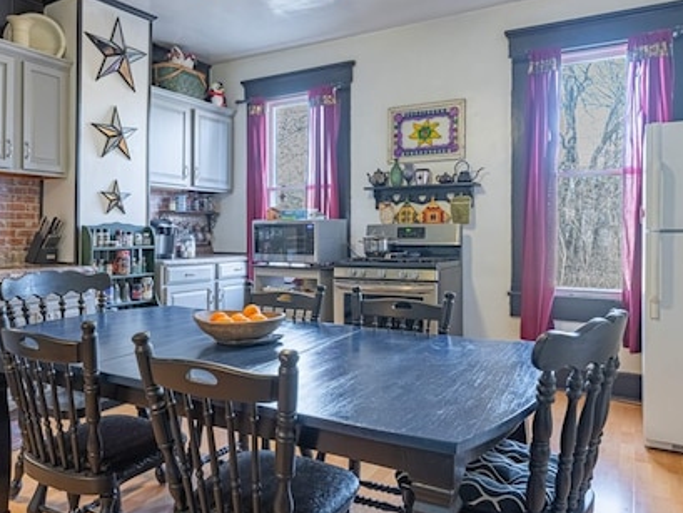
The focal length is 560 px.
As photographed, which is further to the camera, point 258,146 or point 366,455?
point 258,146

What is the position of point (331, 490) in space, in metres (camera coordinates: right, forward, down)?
(-0.03, 1.57, 0.64)

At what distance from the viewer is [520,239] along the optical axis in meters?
4.29

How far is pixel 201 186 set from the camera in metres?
5.14

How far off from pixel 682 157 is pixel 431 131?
6.26 feet

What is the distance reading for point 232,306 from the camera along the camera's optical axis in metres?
5.03

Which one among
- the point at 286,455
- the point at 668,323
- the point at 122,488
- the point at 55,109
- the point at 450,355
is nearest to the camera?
the point at 286,455

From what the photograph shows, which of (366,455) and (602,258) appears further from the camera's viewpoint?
(602,258)

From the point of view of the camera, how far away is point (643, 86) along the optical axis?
3.84 m

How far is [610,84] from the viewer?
4.11 meters

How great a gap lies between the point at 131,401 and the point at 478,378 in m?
1.00

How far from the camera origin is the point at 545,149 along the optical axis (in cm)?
414

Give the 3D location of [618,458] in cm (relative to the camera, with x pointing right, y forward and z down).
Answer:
(141, 307, 103)

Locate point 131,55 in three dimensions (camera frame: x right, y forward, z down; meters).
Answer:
(-1.63, 4.17, -1.55)

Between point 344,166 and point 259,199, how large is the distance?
940 millimetres

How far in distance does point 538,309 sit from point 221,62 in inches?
149

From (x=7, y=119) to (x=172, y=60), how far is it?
1.74 meters

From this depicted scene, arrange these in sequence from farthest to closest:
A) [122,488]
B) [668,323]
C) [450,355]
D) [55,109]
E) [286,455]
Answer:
[55,109], [668,323], [122,488], [450,355], [286,455]

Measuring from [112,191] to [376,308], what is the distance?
102 inches

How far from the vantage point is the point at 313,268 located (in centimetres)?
450

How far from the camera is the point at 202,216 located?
5.62m

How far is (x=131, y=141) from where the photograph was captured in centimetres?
423

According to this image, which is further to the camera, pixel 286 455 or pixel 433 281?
pixel 433 281
